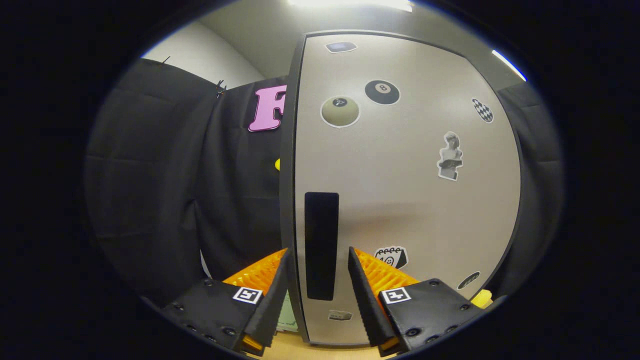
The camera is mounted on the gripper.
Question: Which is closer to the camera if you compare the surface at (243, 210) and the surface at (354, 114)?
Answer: The surface at (354, 114).

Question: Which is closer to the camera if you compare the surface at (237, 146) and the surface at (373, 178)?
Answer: The surface at (373, 178).

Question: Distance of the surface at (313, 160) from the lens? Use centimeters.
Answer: Roughly 16.7 cm.

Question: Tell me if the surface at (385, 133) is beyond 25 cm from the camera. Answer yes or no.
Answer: No.

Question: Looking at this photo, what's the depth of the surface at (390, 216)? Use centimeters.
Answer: Roughly 15.0 cm.

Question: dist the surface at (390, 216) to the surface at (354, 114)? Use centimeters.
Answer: Roughly 13.0 cm.

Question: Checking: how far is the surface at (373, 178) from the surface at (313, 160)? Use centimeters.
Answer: Roughly 6.6 cm.

